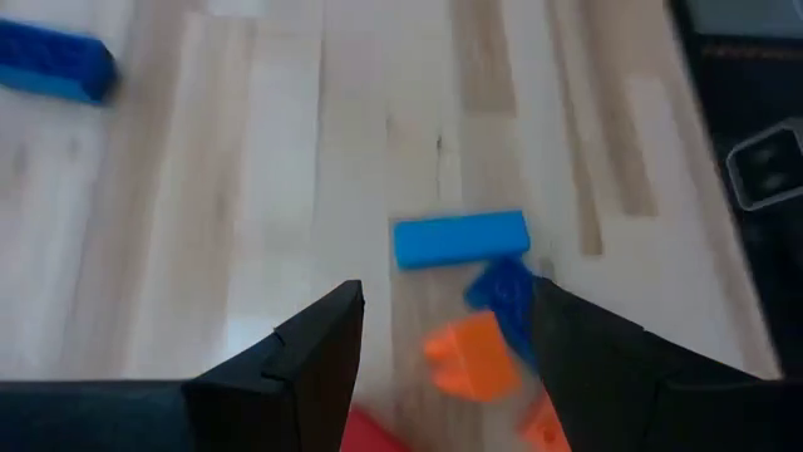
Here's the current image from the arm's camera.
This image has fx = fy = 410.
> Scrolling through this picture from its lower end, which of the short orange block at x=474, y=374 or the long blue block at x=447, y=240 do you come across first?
The short orange block
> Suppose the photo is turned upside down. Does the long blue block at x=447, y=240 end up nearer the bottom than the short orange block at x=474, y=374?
Yes
